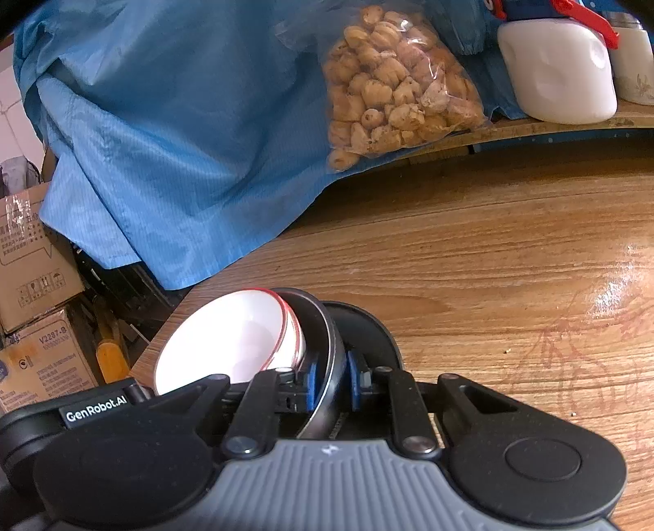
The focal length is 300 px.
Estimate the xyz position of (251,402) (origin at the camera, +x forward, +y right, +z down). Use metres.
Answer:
(0.074, -0.021, 0.031)

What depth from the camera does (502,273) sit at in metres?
0.191

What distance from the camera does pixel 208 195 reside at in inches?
16.04

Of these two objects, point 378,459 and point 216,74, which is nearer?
point 378,459

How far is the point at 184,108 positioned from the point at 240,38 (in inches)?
4.88

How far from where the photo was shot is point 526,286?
0.565 feet

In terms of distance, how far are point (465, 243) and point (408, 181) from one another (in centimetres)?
16.7

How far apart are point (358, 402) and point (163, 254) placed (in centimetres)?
38.6

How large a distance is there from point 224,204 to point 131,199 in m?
0.143

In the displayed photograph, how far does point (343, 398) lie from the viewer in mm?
120

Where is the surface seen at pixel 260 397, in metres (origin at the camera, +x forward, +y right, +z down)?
(0.077, -0.019, 0.031)

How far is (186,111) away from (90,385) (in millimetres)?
437

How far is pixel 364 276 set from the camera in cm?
26.3

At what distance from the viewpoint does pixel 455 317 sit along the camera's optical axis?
0.606ft

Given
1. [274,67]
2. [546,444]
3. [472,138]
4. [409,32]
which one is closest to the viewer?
[546,444]

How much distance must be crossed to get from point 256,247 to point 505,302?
0.336 metres

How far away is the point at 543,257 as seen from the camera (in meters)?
0.180

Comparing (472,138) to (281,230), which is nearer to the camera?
(472,138)

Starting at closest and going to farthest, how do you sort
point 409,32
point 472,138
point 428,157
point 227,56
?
1. point 409,32
2. point 472,138
3. point 227,56
4. point 428,157

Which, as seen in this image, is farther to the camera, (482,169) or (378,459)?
(482,169)

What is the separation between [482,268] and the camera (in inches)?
8.02

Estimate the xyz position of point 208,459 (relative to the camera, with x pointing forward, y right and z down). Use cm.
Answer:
(4.8, -2.4, 3.4)

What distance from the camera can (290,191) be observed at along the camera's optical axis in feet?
1.169
